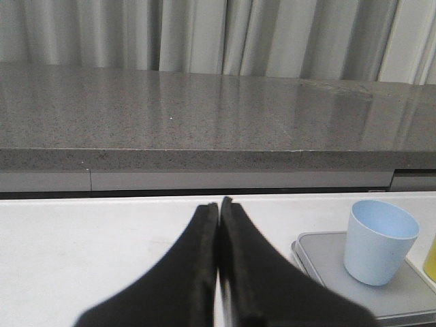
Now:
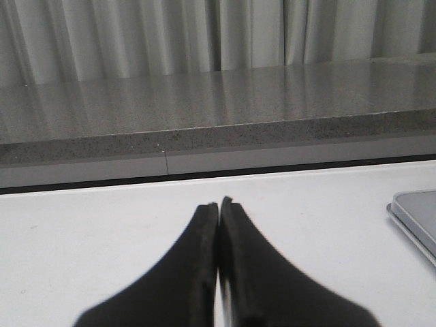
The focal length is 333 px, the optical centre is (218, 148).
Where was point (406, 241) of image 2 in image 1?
hidden
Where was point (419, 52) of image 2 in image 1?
[341, 77]
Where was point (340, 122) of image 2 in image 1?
[262, 156]
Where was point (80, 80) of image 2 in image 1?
[1, 60]
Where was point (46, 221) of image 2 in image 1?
out of view
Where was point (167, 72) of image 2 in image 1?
[100, 63]
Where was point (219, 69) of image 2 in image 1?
[156, 69]
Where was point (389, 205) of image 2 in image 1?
[294, 243]
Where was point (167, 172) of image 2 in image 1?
[91, 187]
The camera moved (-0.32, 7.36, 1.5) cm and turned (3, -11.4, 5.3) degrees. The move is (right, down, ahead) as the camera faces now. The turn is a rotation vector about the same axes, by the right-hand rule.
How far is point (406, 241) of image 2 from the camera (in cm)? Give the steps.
In image 1: hidden, so can't triangulate
Depth by eye ≈ 39.9 cm
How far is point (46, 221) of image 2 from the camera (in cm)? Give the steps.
In image 1: out of view, so can't triangulate
Depth by eye ≈ 50.4 cm
